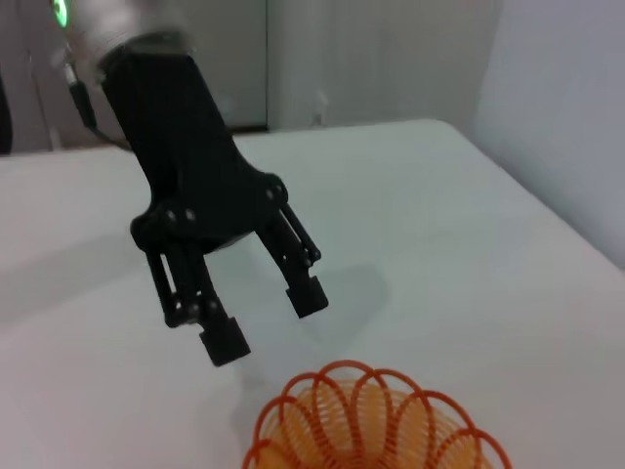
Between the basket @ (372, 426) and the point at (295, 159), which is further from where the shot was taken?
The point at (295, 159).
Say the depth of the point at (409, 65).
36.5 inches.
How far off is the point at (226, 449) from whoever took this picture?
14.2 inches.
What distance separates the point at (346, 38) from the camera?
47.5 inches.
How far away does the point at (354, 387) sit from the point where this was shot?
13.4 inches.
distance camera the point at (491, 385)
16.6 inches.
